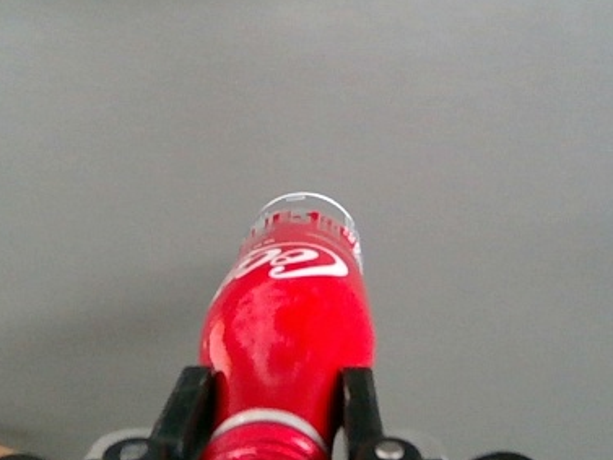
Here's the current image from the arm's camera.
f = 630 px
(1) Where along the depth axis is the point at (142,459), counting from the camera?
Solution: 11.1 cm
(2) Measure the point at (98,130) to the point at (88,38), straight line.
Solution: 8.9 cm
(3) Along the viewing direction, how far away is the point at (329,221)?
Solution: 23.3 cm
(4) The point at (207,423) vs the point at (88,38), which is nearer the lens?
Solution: the point at (207,423)
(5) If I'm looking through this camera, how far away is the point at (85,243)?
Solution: 62.6 cm
